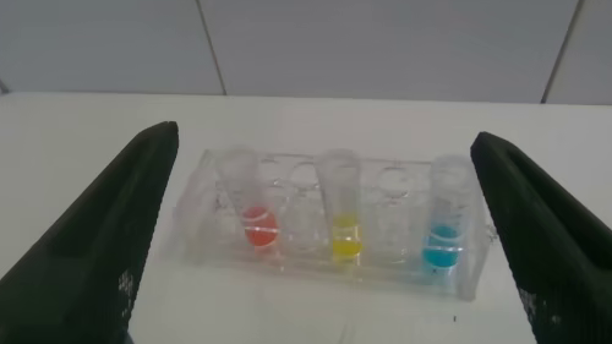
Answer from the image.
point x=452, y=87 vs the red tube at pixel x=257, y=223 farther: point x=452, y=87
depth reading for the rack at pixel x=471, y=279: 335 mm
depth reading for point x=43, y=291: 66 mm
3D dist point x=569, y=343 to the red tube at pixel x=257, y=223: 282 mm
